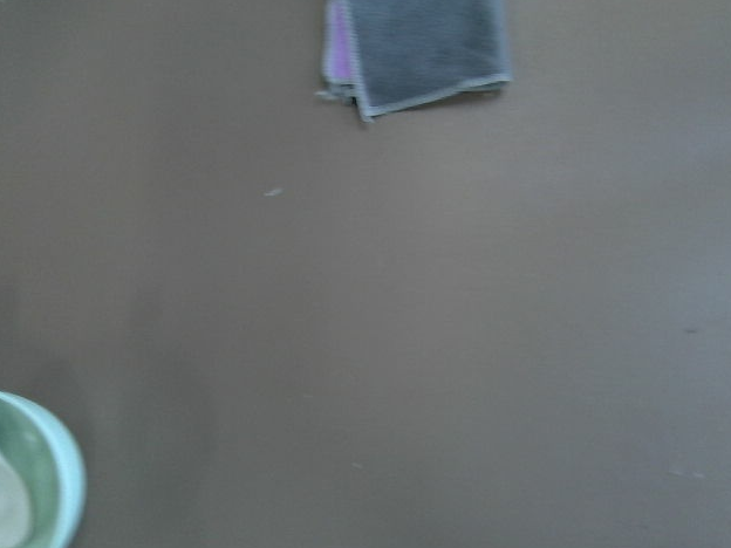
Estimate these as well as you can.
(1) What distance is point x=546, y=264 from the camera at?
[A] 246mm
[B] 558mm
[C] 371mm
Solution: [C] 371mm
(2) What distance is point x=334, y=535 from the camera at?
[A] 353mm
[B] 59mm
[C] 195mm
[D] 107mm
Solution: [A] 353mm
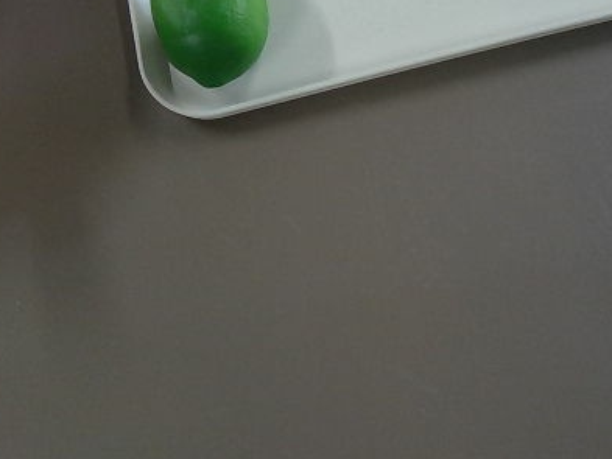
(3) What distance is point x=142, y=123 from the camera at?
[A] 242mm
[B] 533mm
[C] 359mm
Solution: [C] 359mm
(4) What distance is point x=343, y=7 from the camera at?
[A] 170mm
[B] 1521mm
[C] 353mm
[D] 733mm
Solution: [C] 353mm
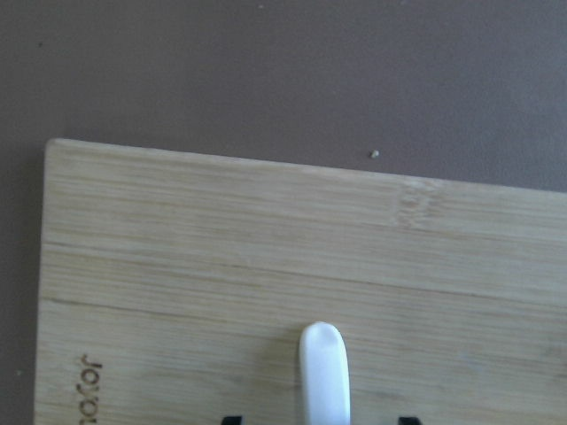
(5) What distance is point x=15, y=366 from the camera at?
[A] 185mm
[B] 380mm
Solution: [A] 185mm
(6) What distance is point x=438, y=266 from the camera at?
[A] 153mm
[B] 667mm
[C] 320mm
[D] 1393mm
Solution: [A] 153mm
